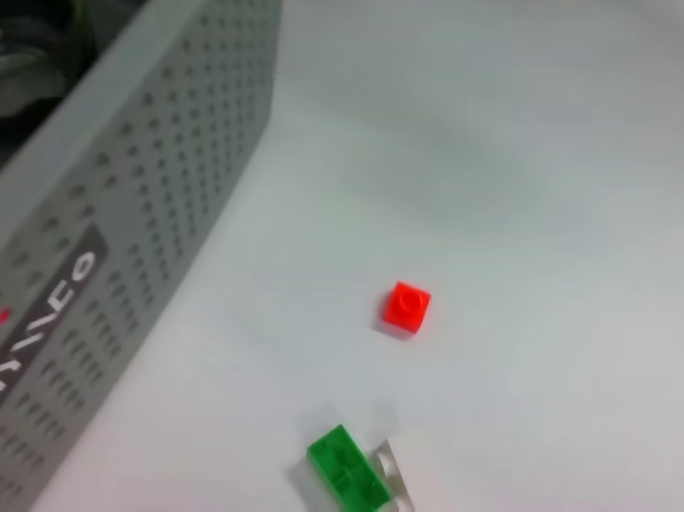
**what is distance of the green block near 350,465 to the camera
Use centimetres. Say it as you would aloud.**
Twenty-seven centimetres

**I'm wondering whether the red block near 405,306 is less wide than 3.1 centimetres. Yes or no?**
Yes

